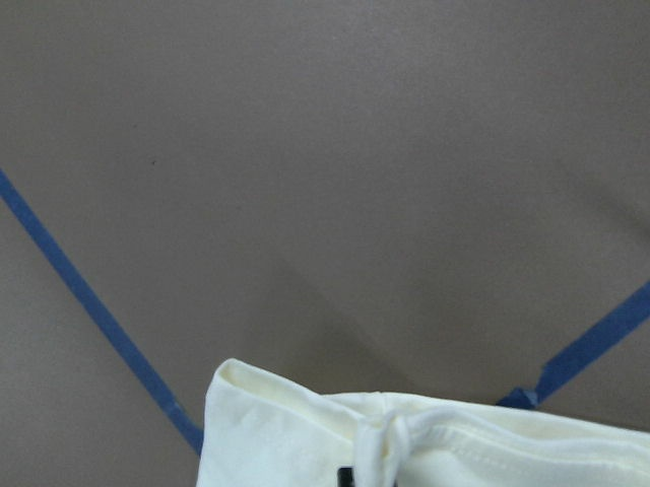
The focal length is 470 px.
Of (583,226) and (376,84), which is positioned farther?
(376,84)

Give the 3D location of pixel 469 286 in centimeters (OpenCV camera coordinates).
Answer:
(5.8, 1.8, 18.9)

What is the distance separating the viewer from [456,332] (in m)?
0.190

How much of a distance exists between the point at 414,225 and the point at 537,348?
67 mm

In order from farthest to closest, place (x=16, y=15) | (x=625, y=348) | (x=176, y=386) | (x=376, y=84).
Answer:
(x=16, y=15)
(x=176, y=386)
(x=376, y=84)
(x=625, y=348)

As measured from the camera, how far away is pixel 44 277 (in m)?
0.247

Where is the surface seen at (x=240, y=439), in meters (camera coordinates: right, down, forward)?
(-0.037, 0.085, 0.201)

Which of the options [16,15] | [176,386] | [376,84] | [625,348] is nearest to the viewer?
[625,348]

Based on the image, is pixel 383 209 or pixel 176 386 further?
pixel 176 386

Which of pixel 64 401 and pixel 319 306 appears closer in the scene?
pixel 319 306

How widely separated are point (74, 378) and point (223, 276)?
0.330ft

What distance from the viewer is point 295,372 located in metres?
0.208

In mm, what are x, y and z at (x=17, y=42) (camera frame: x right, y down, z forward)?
(-167, -109, 253)

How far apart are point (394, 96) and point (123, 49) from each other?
140mm

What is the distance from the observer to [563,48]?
7.11 inches

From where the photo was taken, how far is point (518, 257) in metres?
0.184

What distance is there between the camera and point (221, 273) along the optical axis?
0.718ft

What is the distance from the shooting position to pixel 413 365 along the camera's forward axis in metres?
0.195

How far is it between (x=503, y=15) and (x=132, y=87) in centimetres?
17.4

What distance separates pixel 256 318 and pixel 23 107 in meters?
0.173

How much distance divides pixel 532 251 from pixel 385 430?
0.088 meters

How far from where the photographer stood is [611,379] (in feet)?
0.572

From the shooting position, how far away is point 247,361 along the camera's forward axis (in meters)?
0.215
